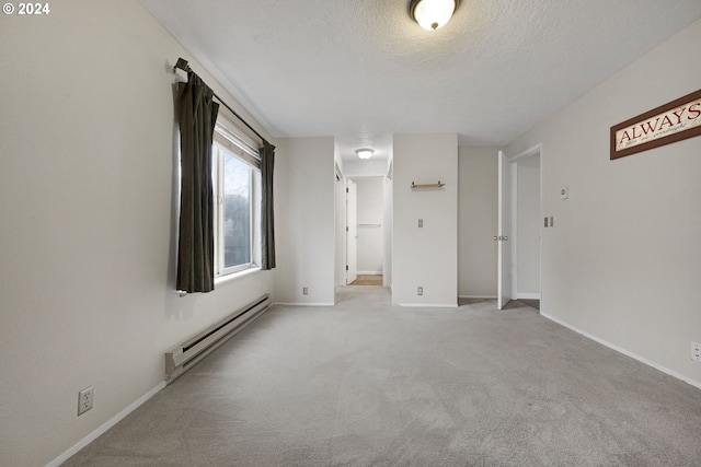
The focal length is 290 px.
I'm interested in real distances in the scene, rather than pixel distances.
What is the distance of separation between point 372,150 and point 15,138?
165 inches

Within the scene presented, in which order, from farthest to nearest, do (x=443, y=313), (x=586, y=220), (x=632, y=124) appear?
(x=443, y=313) → (x=586, y=220) → (x=632, y=124)

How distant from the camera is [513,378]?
6.65 feet

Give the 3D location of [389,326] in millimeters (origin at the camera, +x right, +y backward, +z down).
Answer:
(428, -3203, 1024)

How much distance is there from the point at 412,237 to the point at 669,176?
2474mm

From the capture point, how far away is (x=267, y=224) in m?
3.69

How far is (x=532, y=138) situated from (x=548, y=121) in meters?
0.37

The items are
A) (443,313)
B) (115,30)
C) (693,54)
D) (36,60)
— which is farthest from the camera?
(443,313)

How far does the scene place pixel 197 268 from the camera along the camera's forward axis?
2.02 m

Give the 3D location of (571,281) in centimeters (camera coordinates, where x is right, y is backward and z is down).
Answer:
(233, -308, 51)

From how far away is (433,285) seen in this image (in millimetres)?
4043

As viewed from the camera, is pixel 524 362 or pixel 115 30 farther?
pixel 524 362

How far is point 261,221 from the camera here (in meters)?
3.69

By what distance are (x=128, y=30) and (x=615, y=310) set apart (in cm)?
410

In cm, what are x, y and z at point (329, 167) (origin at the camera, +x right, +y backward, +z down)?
(-30, -416, -94)

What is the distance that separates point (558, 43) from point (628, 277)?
1924 mm

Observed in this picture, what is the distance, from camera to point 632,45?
2.10 metres

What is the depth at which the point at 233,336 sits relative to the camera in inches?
113

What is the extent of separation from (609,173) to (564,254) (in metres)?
0.97

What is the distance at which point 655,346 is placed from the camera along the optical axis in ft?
7.15

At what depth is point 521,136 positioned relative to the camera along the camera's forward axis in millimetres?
4141

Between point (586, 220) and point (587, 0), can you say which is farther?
point (586, 220)
